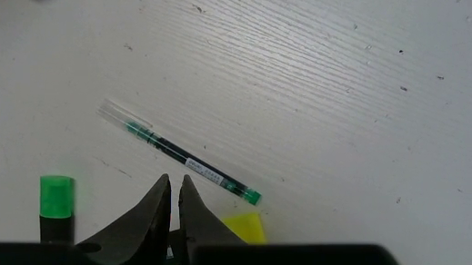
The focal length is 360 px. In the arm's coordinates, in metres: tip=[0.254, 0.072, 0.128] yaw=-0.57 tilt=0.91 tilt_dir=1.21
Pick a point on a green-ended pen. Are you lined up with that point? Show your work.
Green-ended pen: at (110, 111)
Spot straight below the gripper: (222, 164)
Error right in the picture: about -0.090 m
Error up in the picture: about 0.041 m
Picture right, in the arm's axes = (cos(yaw), sin(yaw)) = (cos(-0.57), sin(-0.57)) = (0.842, -0.540)
Picture up, in the arm's axes = (-sin(yaw), cos(yaw)) = (0.540, 0.842)
Move = error right * picture right + error up * picture up = -0.090 * (0.842, -0.540) + 0.041 * (0.540, 0.842) = (-0.054, 0.083) m
Goal = tip + move = (0.254, 0.072) + (-0.054, 0.083) = (0.200, 0.155) m
Distance to move = sqrt((-0.054)^2 + 0.083^2) = 0.099 m
Lined up (within 0.02 m)? 0.099 >= 0.02, so no
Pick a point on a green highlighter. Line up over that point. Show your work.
Green highlighter: at (57, 188)
Spot straight below the gripper: (222, 164)
Error right in the picture: about -0.131 m
Error up in the picture: about -0.021 m
Picture right, in the arm's axes = (cos(yaw), sin(yaw)) = (cos(-0.57), sin(-0.57)) = (0.842, -0.540)
Picture up, in the arm's axes = (-sin(yaw), cos(yaw)) = (0.540, 0.842)
Move = error right * picture right + error up * picture up = -0.131 * (0.842, -0.540) + (-0.021) * (0.540, 0.842) = (-0.122, 0.053) m
Goal = tip + move = (0.254, 0.072) + (-0.122, 0.053) = (0.132, 0.125) m
Distance to move = sqrt((-0.122)^2 + 0.053^2) = 0.133 m
Lined up before moving (within 0.02 m)? 0.133 >= 0.02, so no
